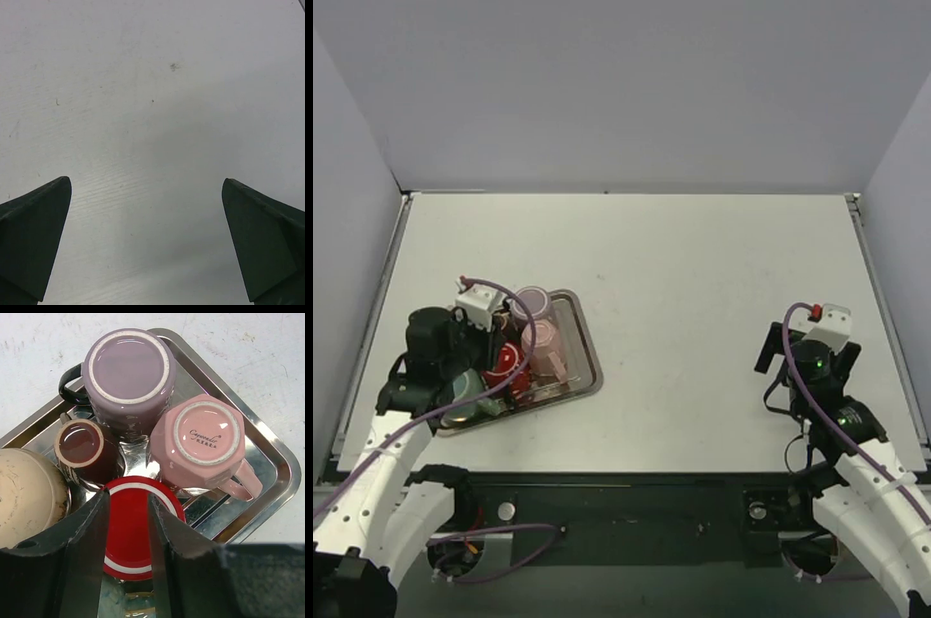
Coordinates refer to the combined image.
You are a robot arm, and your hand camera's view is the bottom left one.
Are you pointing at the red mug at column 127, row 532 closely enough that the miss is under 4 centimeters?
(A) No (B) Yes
(A) No
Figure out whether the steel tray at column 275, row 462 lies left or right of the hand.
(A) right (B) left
(A) right
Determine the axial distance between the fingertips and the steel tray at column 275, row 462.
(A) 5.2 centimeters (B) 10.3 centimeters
(B) 10.3 centimeters
